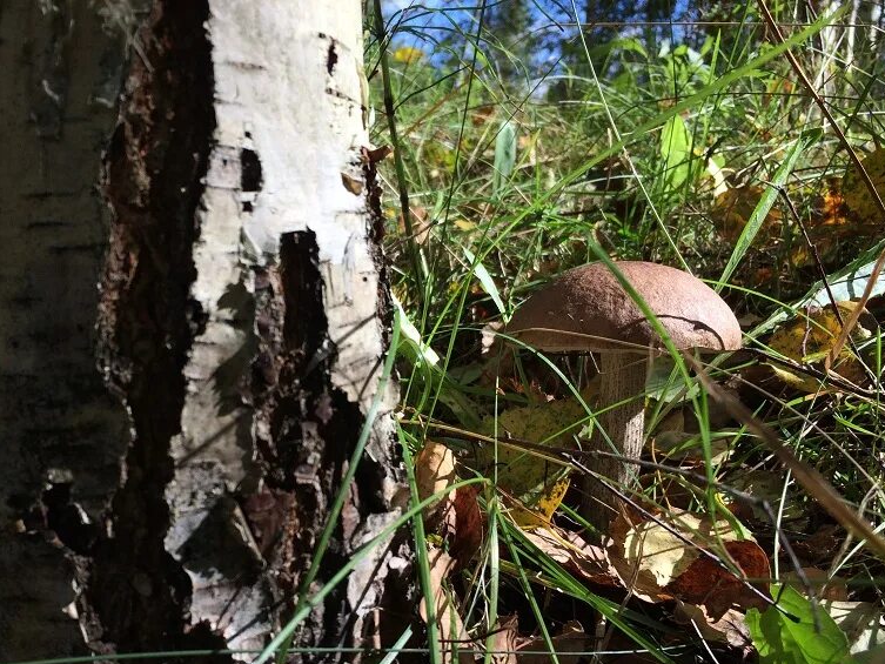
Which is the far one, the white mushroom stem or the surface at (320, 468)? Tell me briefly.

The white mushroom stem.

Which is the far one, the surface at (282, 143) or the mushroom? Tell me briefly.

The mushroom.

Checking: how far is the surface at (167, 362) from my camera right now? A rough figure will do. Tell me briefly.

I'd estimate 354 millimeters.

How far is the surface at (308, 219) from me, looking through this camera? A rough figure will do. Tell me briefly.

Depth: 363 millimeters.

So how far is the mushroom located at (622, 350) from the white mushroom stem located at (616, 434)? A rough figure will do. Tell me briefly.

It's about 59 millimeters.

